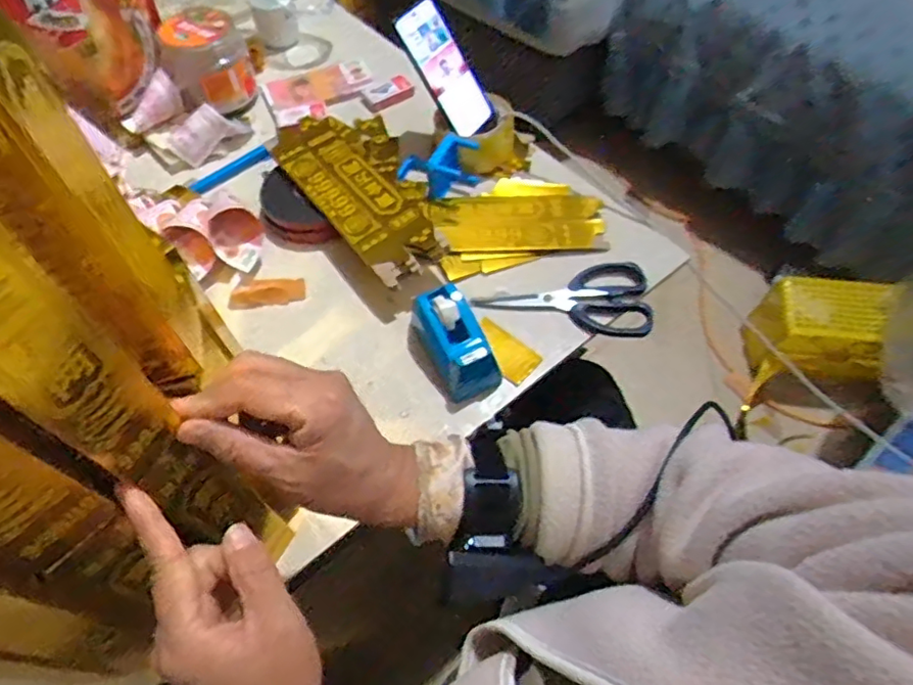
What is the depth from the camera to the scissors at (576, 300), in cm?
66.3
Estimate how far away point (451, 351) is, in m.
0.573
